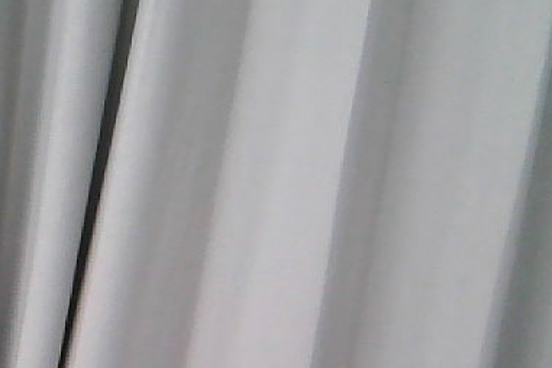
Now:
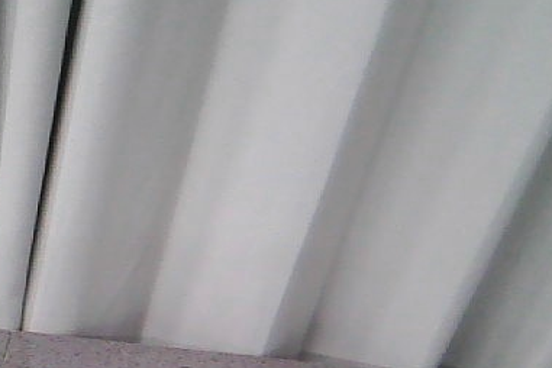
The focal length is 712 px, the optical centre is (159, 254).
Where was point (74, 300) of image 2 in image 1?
out of view
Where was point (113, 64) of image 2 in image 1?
[105, 344]
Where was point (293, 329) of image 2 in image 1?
out of view
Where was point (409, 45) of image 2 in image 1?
[351, 319]
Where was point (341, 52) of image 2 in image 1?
[294, 327]
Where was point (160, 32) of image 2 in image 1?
[143, 317]
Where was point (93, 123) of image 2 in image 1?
out of view
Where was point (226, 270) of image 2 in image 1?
out of view
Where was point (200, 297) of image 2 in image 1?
out of view
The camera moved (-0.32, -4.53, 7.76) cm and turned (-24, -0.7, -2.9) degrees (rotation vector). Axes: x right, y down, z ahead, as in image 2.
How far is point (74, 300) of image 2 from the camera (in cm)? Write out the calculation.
In image 1: out of view, so can't triangulate
Depth ≈ 66.0 cm
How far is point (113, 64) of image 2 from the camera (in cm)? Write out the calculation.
In image 1: (105, 344)
Lens distortion: small
Without the rotation = (105, 344) rotated by (24, 0.7, 2.9) degrees = (115, 36)
Disparity in y = 36 − 64 = -28 px
Pixels from centre = 36 − 254 = -218 px
Depth = (focal length × move down − pixels from centre × move ahead) / disparity = (712 × (-4.53) − (-218) × 7.76) / (-28) = (-3225.36 − (-1691.68)) / (-28) = -1533.68 / (-28) = 54.8 cm
